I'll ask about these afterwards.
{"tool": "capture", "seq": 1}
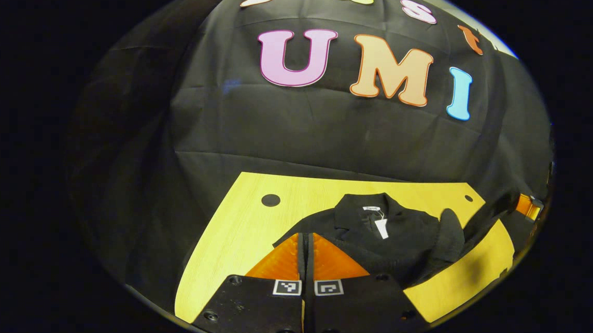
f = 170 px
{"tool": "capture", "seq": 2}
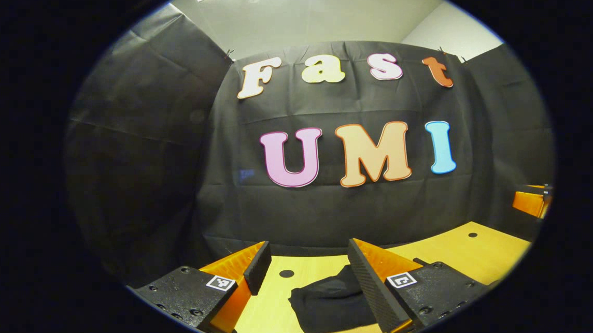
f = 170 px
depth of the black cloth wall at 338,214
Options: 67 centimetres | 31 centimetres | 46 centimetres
67 centimetres
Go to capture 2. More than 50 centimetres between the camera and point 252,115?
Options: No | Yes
Yes
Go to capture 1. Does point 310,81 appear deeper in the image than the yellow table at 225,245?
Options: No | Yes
Yes
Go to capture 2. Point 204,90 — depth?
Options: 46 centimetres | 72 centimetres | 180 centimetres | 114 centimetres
72 centimetres
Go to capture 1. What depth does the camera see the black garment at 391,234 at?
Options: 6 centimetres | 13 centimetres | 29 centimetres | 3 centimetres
29 centimetres
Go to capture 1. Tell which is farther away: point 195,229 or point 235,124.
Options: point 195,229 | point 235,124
point 195,229
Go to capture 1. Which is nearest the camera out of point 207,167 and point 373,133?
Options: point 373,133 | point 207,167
point 373,133
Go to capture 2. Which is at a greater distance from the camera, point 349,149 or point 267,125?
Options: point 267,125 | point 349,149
point 267,125
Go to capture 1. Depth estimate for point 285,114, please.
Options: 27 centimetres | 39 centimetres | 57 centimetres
57 centimetres
